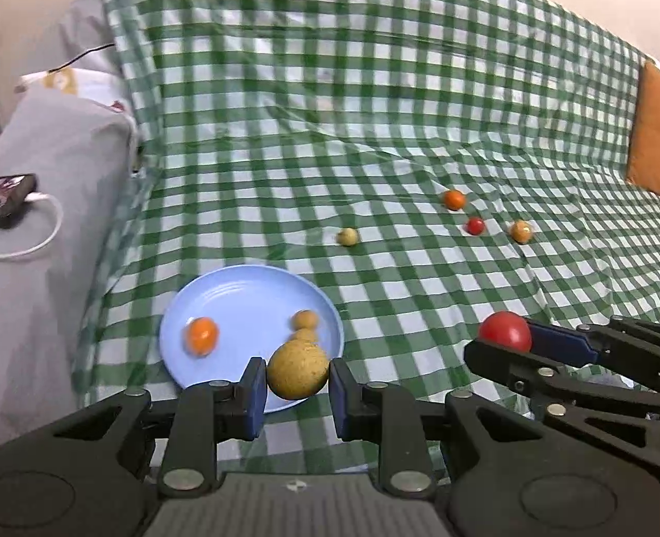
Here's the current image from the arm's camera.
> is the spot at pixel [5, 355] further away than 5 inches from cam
yes
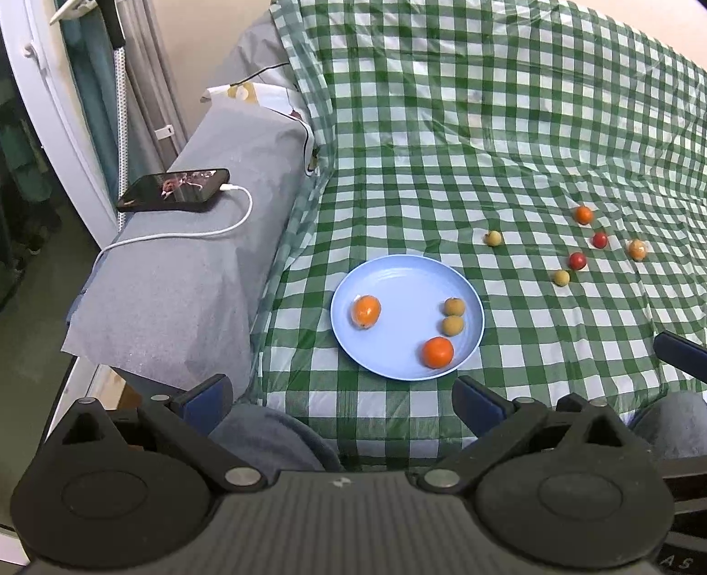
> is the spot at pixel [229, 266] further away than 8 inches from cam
yes
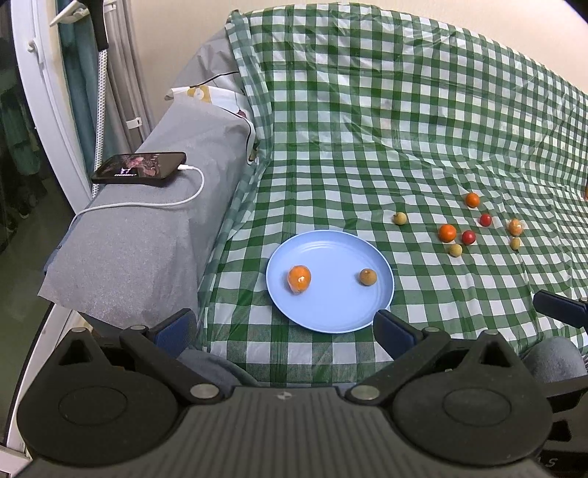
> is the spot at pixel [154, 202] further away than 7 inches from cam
yes
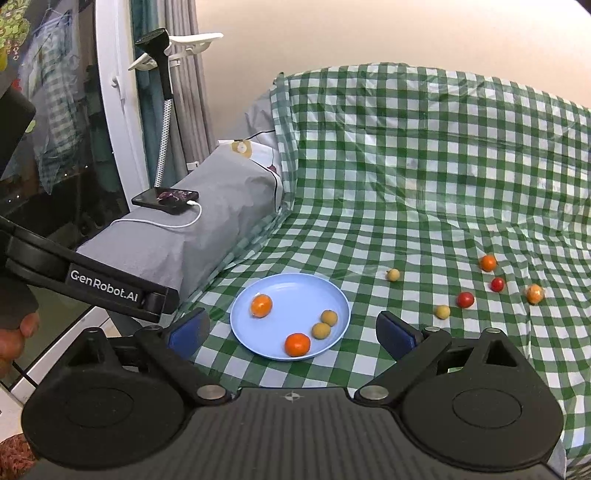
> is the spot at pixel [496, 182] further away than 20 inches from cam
yes
